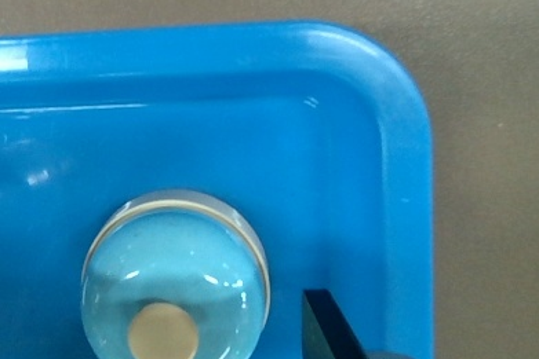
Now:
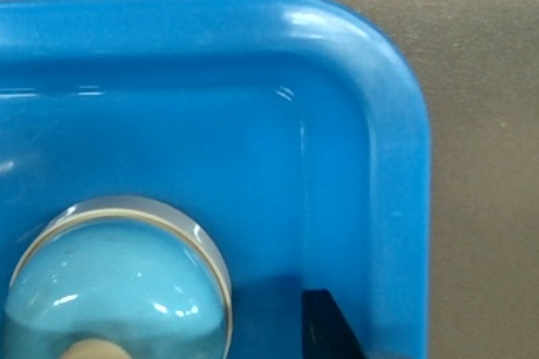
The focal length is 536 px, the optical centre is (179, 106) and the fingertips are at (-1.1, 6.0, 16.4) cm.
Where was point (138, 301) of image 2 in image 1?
[193, 274]
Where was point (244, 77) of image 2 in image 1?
[275, 89]
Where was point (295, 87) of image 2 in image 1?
[319, 96]
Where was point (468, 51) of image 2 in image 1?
[467, 63]
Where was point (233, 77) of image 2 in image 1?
[266, 89]
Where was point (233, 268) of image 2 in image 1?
[268, 249]
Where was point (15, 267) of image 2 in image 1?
[88, 250]
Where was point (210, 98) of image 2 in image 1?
[245, 106]
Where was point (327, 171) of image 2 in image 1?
[347, 167]
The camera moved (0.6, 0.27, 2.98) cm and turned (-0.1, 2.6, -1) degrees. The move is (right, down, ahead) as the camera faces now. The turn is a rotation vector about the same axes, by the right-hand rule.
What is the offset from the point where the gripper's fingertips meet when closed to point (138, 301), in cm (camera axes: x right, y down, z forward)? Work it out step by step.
In image 1: (193, 274)
Lens distortion: small
With the camera's turn undone = (193, 274) rotated by (0.1, -2.6, 1) degrees = (166, 273)
Shift in x = 166 - 138 = 28 px
Pixels from centre = 166 - 179 = -13 px
Depth = (focal length * move right - pixels from centre * move ahead) / shift = (536 * 0.6 - (-13) * 2.98) / 28 = (321.6 - (-38.74)) / 28 = 360.34 / 28 = 12.9 cm
Right of the camera = (x - centre x) * depth / focal length = (138 - 179) * 12.9 / 536 = -1.0 cm
Down from the camera = (y - centre y) * depth / focal length = (301 - 106) * 12.9 / 536 = 4.7 cm
Offset = (right, down, depth) - fingertips = (-1.0, 4.7, 12.9) - (-1.1, 6.0, 16.4) = (0.1, -1.3, -3.5) cm
Is that point where the fingertips would close? maybe
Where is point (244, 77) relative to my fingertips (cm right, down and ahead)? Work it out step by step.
In image 1: (275, 89)
Lens distortion: small
With the camera's turn undone = (275, 89) rotated by (0.1, -2.6, 1) degrees = (250, 90)
Shift in y = 90 - 77 = 13 px
Pixels from centre = 90 - 106 = -16 px
Depth = (focal length * move down - pixels from centre * move ahead) / shift = (536 * 0.27 - (-16) * 2.98) / 13 = (144.72 - (-47.68)) / 13 = 192.4 / 13 = 14.8 cm
Right of the camera = (x - centre x) * depth / focal length = (244 - 179) * 14.8 / 536 = 1.8 cm
Down from the camera = (y - centre y) * depth / focal length = (77 - 106) * 14.8 / 536 = -0.8 cm
Offset = (right, down, depth) - fingertips = (1.8, -0.8, 14.8) - (-1.1, 6.0, 16.4) = (2.9, -6.8, -1.6) cm
Is that point where the fingertips would close? no
